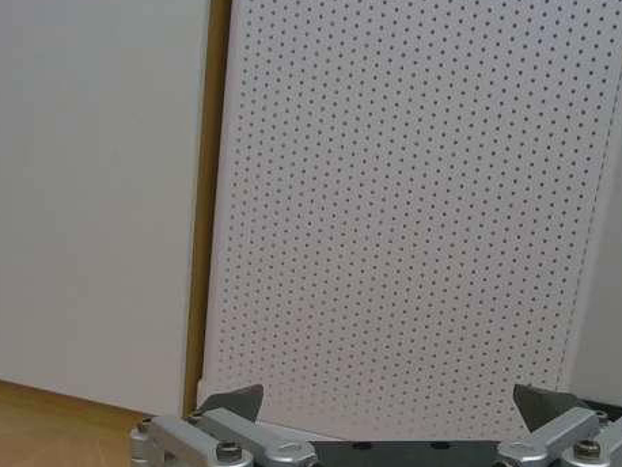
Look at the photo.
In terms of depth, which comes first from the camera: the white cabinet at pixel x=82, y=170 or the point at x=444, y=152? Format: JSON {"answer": "point at x=444, y=152"}
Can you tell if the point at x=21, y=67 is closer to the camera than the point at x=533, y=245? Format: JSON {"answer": false}
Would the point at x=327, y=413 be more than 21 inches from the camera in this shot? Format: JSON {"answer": true}
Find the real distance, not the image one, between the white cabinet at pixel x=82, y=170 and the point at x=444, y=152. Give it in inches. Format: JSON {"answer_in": 21.6}
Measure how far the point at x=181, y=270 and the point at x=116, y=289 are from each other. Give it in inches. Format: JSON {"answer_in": 4.7}
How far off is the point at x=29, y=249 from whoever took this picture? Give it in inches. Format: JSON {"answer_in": 35.7}
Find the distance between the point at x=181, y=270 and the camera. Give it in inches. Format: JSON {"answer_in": 32.8}
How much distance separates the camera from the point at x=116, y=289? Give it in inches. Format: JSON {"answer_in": 34.1}
